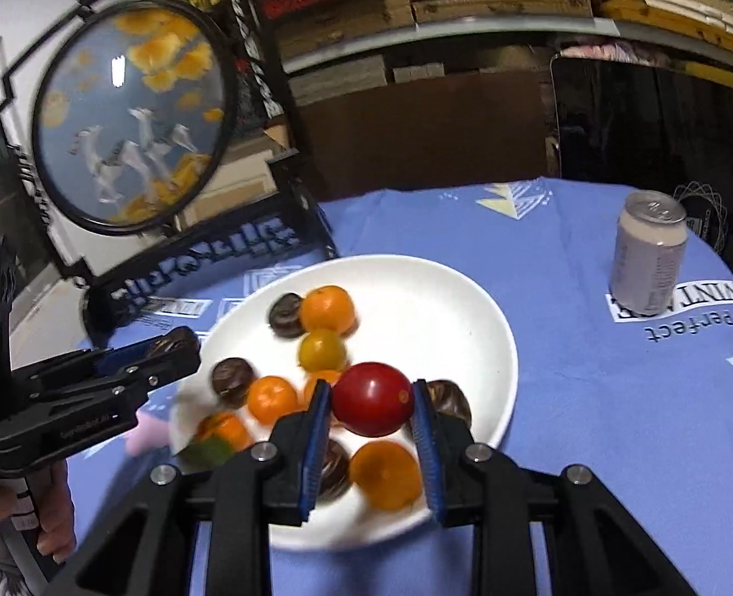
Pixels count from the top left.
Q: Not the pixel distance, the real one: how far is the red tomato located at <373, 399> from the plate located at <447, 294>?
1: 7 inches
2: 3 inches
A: 1
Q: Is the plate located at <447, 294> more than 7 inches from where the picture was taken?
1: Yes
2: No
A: 1
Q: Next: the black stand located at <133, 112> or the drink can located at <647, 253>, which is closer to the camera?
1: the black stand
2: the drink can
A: 2
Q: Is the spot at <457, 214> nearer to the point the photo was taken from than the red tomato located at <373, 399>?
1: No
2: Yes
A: 1
